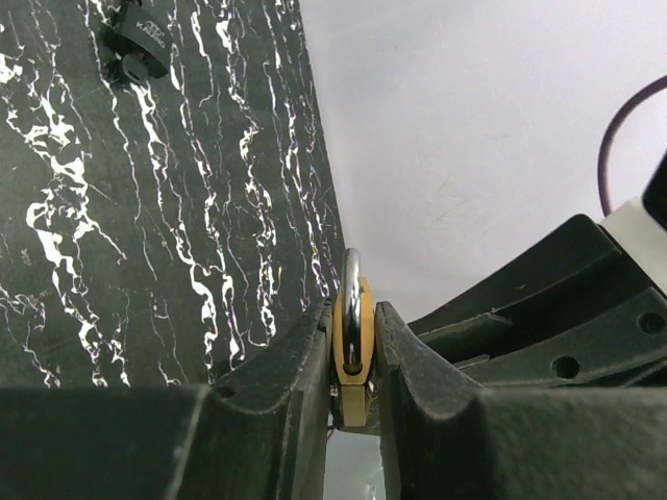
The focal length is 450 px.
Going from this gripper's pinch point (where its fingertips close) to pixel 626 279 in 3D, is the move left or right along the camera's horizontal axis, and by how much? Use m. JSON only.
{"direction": "right", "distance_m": 0.109}

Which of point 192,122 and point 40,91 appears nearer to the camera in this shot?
point 40,91

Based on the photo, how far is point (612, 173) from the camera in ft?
2.114

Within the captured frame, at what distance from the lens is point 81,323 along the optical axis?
0.384 m

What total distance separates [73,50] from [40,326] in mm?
239

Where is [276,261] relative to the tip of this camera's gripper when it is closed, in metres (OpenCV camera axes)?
(-0.086, -0.002, 0.496)

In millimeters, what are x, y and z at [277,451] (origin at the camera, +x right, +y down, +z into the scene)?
(-6, 24, 53)

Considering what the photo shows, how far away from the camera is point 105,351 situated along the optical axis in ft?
1.310

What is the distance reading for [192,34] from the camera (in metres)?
0.545

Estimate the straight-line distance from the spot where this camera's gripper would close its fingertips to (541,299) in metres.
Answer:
0.080

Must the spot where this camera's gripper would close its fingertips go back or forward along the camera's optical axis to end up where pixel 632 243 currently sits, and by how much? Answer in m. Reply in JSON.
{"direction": "forward", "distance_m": 0.027}

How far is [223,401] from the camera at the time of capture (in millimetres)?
41

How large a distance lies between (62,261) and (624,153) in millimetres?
713

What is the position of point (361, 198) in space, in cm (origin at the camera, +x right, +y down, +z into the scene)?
(5.3, -9.6, 83.9)

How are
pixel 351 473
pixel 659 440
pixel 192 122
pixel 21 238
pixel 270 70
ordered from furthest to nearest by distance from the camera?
pixel 351 473 → pixel 270 70 → pixel 192 122 → pixel 21 238 → pixel 659 440

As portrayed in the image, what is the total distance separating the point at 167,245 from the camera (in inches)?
18.66

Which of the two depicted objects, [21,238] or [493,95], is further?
[493,95]

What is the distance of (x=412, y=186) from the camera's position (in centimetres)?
79.2

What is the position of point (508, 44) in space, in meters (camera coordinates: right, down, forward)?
(0.272, -0.320, 0.684)

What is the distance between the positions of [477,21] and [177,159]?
0.516 meters

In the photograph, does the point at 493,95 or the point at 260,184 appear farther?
the point at 493,95

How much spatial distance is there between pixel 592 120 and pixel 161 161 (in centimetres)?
60.0

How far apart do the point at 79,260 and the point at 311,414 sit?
1.229ft

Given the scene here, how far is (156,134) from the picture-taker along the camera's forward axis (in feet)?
1.570

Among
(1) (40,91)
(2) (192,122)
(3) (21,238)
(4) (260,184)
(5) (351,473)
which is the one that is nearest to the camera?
(3) (21,238)

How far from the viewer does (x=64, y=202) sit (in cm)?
38.3

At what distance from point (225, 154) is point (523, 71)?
18.49 inches
